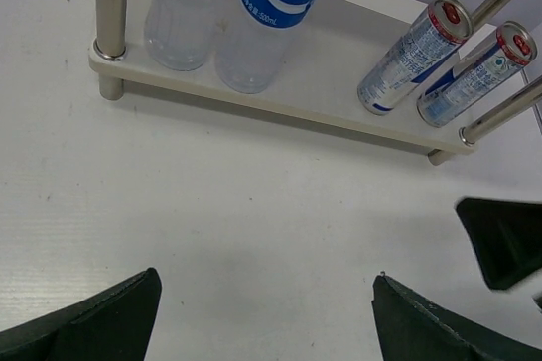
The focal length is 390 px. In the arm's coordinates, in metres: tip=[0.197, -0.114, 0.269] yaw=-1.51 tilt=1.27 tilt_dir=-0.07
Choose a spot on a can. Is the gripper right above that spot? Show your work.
Can: pixel (442, 29)
Spot straight below the gripper: (166, 339)
Offset right in the image ≈ 0.196 m
Offset up in the image ≈ 0.283 m
Image right, in the arm's axes = (cos(yaw), sin(yaw)) = (cos(-1.51), sin(-1.51)) = (0.061, -0.998)
Image up, in the arm's axes = (-sin(yaw), cos(yaw)) = (0.998, 0.061)
Move = offset right * image right + offset up * image up = 0.196 * (0.061, -0.998) + 0.283 * (0.998, 0.061) = (0.294, -0.178) m
Goal = tip + move = (0.197, -0.114) + (0.294, -0.178) = (0.491, -0.292) m
Length of the move = sqrt(0.294^2 + (-0.178)^2) = 0.344 m
Lined up (within 0.02 m)? 0.344 >= 0.02, so no
